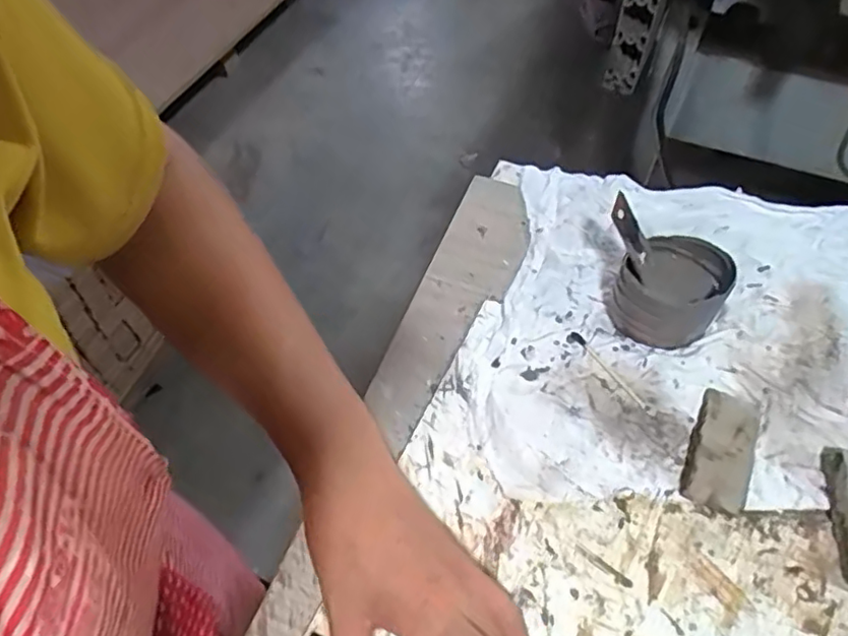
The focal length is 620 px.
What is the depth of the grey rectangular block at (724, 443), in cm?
35.8
